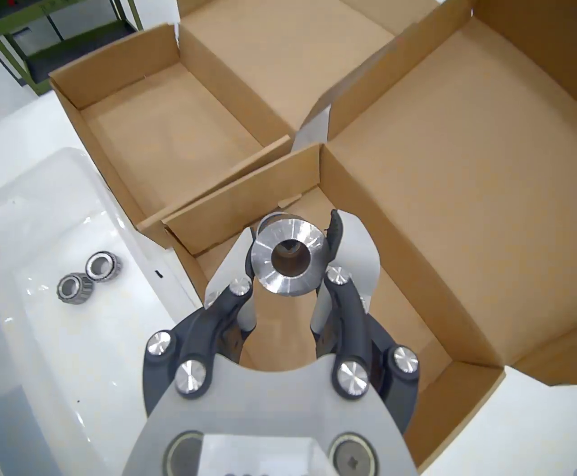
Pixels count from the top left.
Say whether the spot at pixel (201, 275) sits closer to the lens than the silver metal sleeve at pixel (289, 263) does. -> nope
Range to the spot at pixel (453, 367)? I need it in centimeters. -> About 23.2 centimeters.
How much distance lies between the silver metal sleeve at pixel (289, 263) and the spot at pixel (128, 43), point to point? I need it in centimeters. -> Close to 44.5 centimeters.
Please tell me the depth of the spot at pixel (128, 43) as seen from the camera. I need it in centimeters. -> Approximately 31.5 centimeters.
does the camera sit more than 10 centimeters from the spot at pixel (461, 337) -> yep
